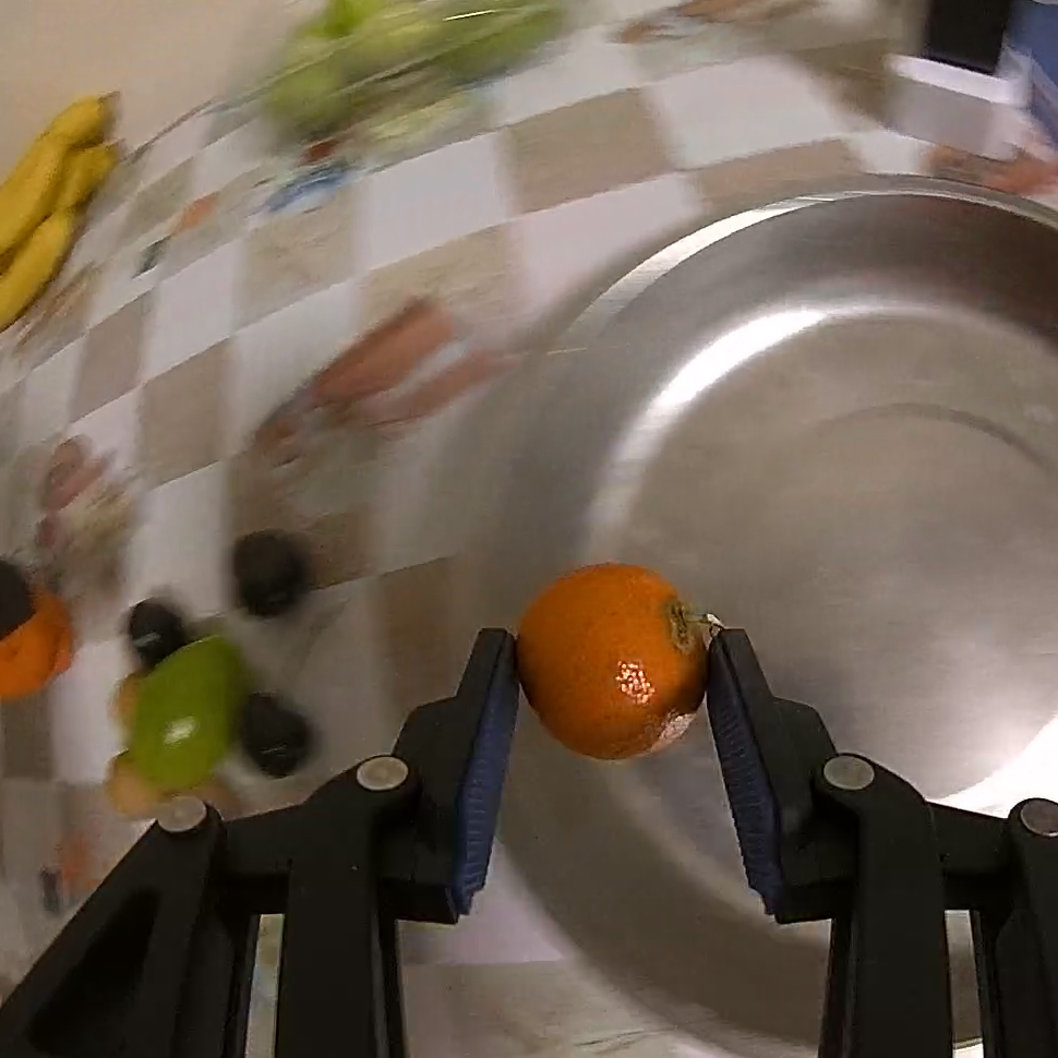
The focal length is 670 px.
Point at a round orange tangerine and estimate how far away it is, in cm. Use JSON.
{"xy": [611, 650], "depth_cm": 10.6}
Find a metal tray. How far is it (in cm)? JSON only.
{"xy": [987, 502], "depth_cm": 16.6}
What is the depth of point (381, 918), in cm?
5.2
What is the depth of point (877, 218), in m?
0.175
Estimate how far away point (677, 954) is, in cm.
12.6
